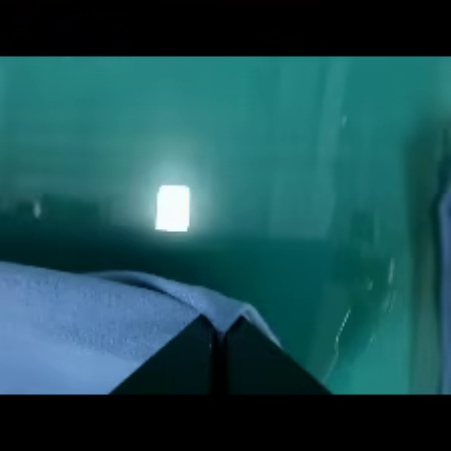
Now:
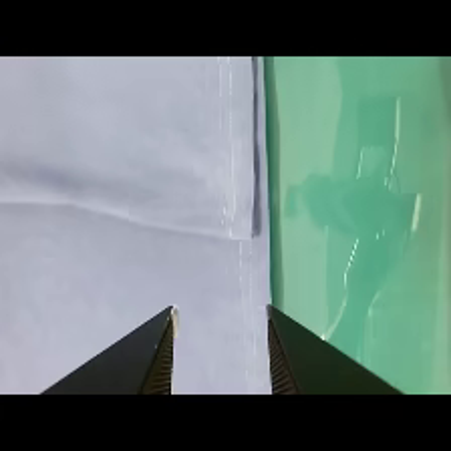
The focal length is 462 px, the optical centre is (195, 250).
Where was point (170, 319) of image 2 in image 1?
on the gripper
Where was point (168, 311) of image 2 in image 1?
on the gripper
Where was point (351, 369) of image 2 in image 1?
on the gripper
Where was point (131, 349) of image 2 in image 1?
on the gripper
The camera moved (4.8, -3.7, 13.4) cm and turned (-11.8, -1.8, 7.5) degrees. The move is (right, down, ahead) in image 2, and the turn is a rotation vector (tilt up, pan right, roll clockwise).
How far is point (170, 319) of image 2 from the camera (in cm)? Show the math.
Match in image 1: it moves with the camera, so can't triangulate
Depth ≈ 15.4 cm
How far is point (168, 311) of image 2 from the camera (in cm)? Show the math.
Match in image 1: it moves with the camera, so can't triangulate
Depth ≈ 16.3 cm
